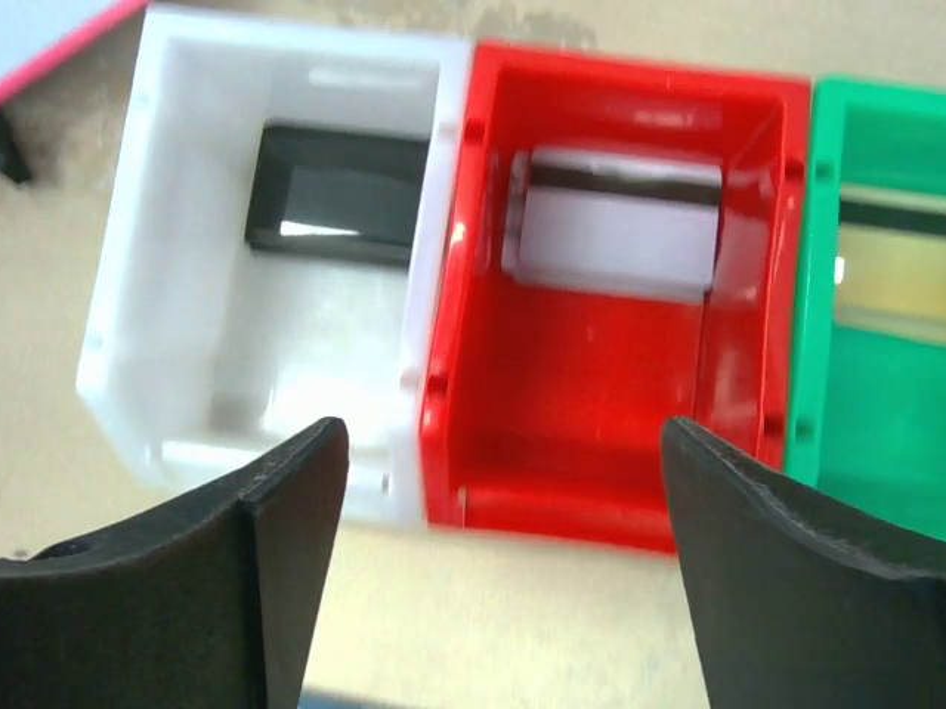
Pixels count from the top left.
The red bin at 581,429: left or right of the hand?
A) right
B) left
A) right
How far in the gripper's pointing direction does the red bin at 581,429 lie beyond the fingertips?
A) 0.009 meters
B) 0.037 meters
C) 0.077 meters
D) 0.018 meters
C) 0.077 meters
